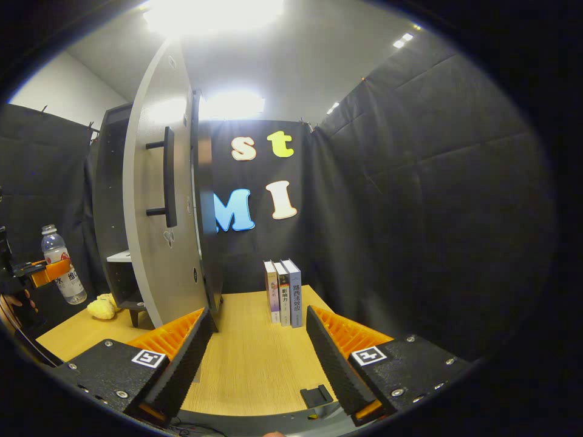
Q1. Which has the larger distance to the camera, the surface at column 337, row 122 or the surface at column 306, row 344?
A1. The surface at column 337, row 122

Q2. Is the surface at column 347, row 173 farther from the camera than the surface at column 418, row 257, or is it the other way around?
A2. The surface at column 347, row 173

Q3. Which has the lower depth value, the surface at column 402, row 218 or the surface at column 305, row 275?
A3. The surface at column 402, row 218

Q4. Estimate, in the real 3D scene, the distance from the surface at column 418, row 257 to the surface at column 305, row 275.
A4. 24.9 centimetres

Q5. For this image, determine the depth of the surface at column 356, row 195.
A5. 34.3 centimetres

